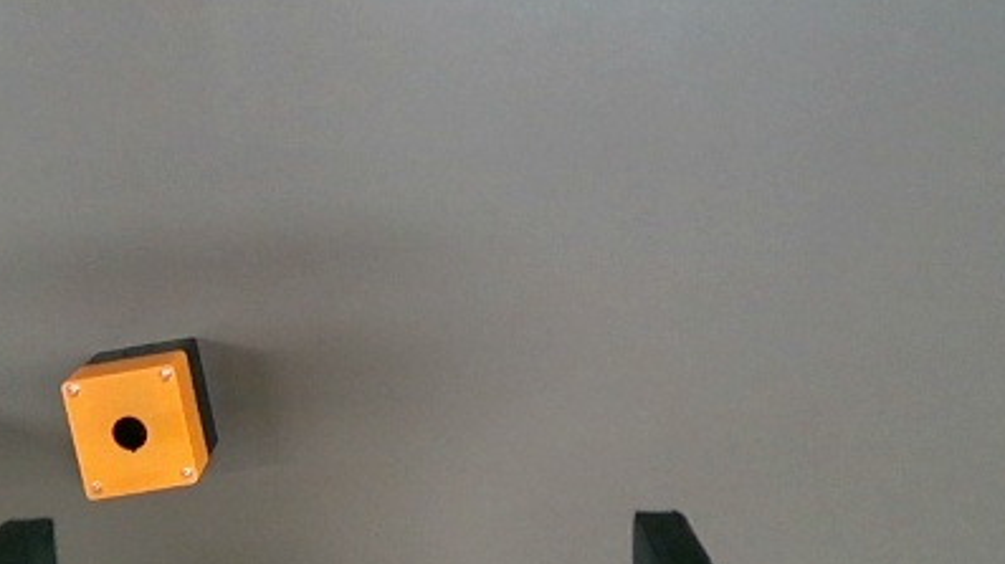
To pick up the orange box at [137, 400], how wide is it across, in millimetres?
85 mm

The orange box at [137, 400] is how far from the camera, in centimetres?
60.5 cm

